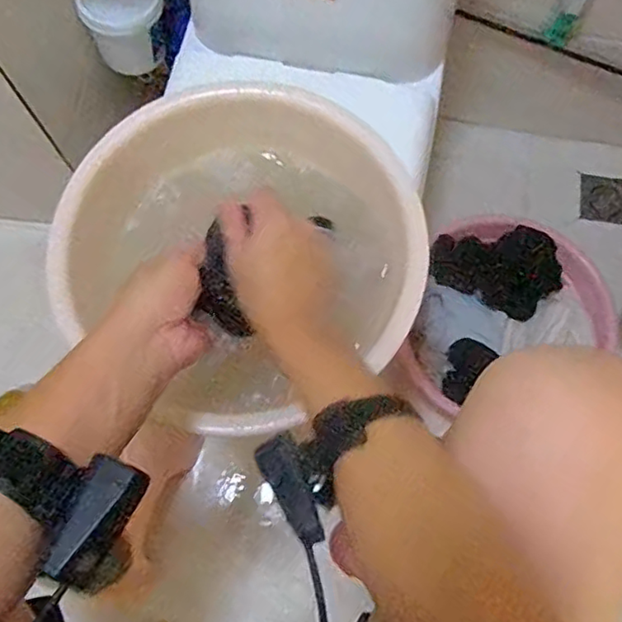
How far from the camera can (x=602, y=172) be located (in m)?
1.235

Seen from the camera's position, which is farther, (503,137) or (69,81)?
(503,137)

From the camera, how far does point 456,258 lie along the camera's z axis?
109.3cm

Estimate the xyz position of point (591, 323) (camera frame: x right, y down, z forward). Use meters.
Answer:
(0.462, 0.021, 0.994)

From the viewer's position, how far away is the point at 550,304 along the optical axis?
1.010 meters

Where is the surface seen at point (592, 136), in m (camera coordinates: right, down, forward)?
(0.569, -0.353, 1.221)

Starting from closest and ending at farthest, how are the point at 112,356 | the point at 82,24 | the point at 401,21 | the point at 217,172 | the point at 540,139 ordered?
the point at 112,356, the point at 217,172, the point at 401,21, the point at 82,24, the point at 540,139

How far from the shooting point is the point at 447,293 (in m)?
1.092

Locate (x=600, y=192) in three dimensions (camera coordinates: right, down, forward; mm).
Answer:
(597, -244, 1244)

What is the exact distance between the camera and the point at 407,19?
0.846m

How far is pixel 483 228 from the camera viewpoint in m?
1.075

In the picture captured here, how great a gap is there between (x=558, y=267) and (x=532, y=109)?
40.1 centimetres

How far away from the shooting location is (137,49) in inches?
39.63

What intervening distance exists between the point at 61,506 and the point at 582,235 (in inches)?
47.27

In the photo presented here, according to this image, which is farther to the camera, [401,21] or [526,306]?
[526,306]

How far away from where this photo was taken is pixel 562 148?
4.107ft

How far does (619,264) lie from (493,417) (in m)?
1.026

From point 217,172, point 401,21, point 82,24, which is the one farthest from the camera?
point 82,24

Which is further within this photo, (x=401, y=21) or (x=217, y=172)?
(x=401, y=21)

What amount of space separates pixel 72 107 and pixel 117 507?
89.7cm

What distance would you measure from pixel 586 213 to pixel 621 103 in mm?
220

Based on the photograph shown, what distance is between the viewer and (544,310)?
1.012 meters

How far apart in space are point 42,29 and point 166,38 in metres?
0.189
